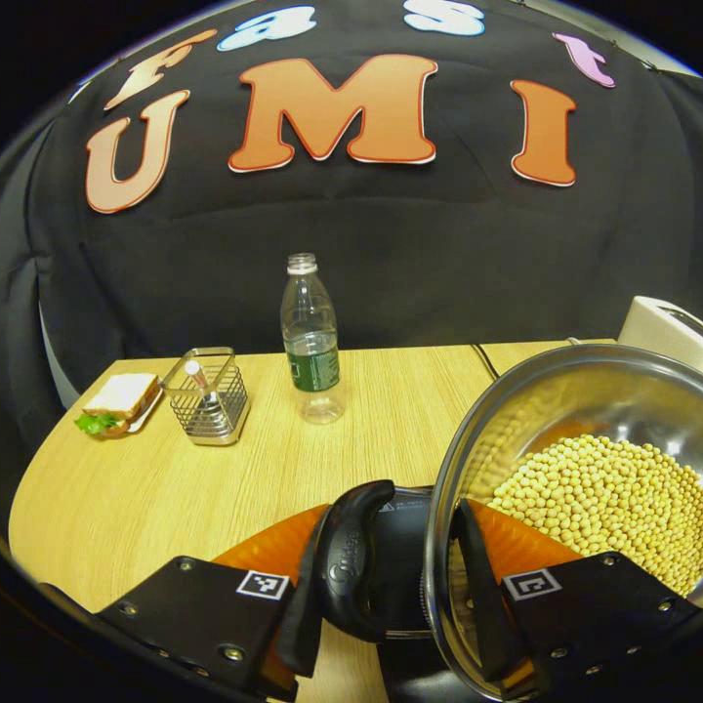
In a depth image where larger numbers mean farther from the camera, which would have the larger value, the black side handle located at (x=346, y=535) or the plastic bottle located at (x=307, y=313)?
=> the plastic bottle
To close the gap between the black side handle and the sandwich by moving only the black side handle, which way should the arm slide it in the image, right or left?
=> left
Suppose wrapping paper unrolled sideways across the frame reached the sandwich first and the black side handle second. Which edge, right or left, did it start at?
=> left
